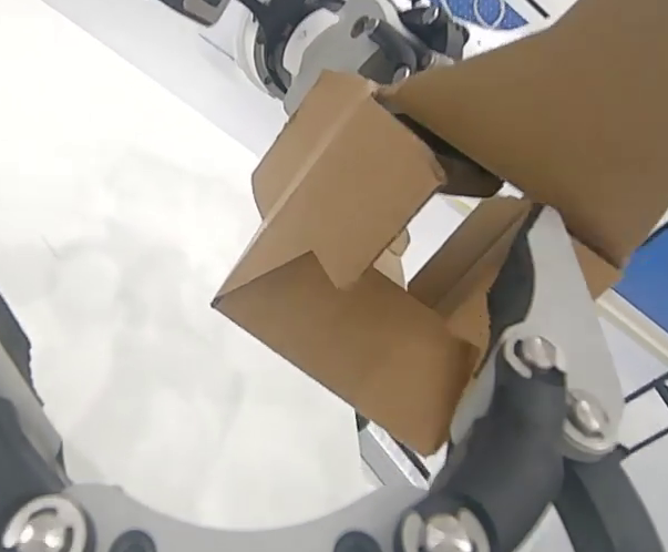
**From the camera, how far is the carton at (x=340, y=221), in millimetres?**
134 millimetres.

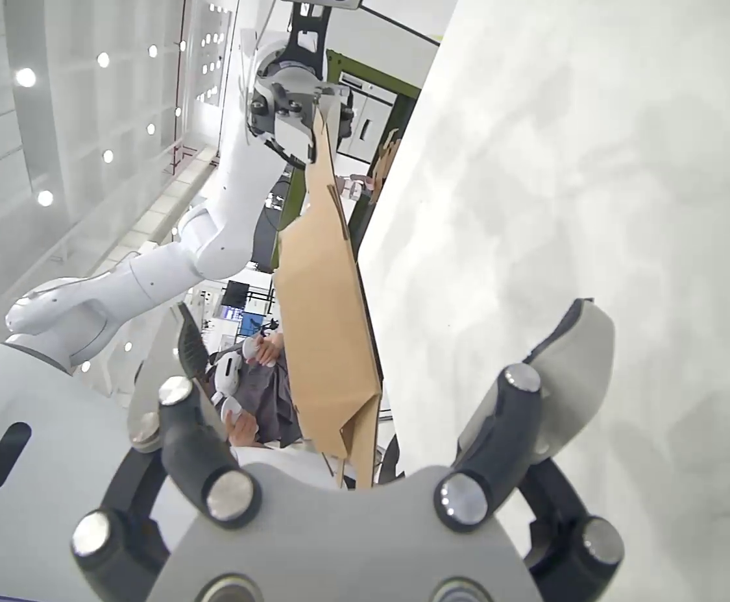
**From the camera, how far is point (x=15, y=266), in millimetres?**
3664 millimetres.

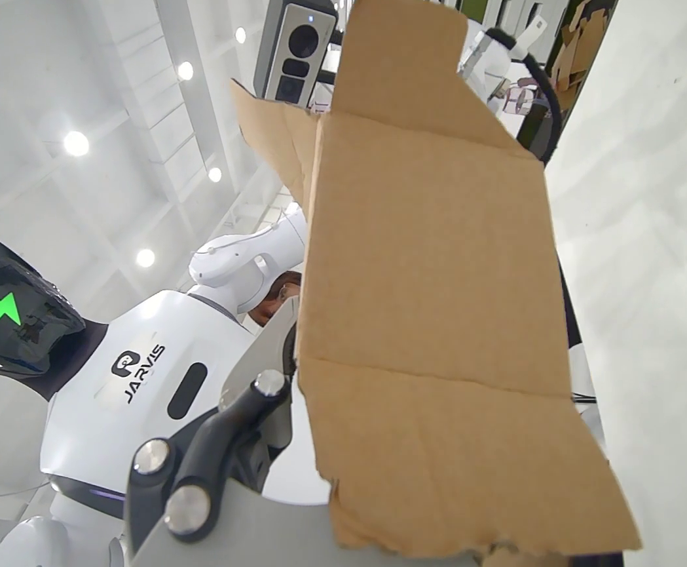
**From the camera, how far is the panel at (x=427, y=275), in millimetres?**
90 millimetres.

